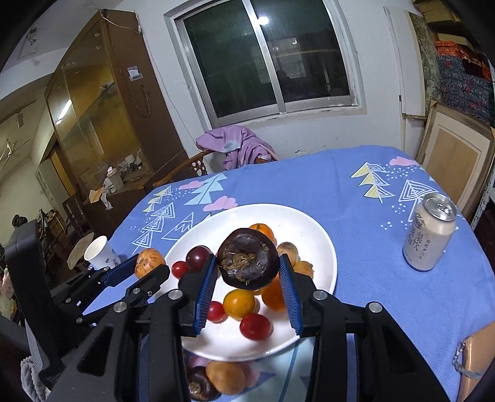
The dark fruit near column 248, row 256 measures 4 centimeters across.
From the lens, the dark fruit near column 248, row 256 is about 11 centimeters away.
